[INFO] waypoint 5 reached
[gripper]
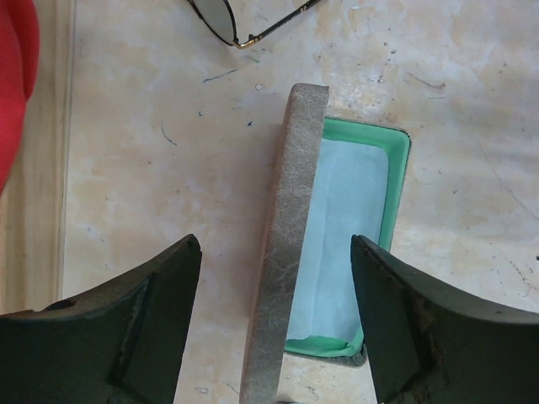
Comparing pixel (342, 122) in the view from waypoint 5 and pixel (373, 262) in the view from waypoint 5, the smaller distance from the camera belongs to pixel (373, 262) in the view from waypoint 5.
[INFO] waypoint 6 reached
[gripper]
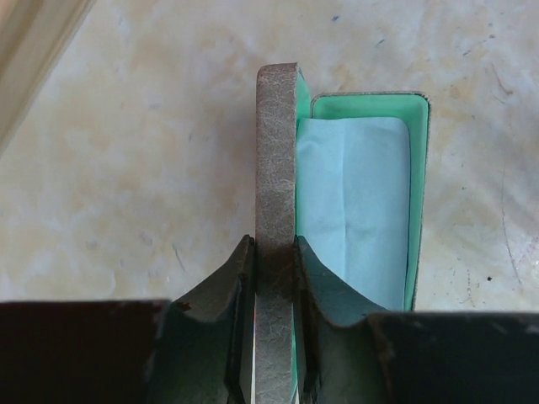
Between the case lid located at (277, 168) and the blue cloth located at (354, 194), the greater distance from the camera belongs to the blue cloth.
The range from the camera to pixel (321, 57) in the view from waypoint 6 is 21.7 centimeters.
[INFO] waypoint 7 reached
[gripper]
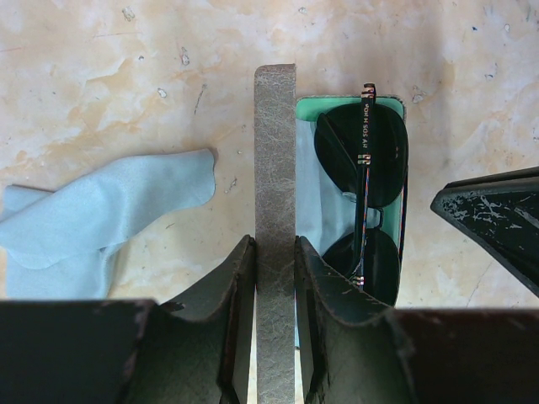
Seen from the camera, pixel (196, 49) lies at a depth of 19.6 centimeters.
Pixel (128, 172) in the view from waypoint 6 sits 22.1 centimeters from the camera.
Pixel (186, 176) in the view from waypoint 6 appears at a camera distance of 22.4 centimeters.
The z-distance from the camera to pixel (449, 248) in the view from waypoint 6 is 24.6 centimeters.
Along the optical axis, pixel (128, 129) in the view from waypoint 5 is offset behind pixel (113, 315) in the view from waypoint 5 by 15.8 centimeters.
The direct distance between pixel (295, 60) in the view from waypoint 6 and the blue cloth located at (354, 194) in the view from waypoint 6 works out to 9.6 centimeters.
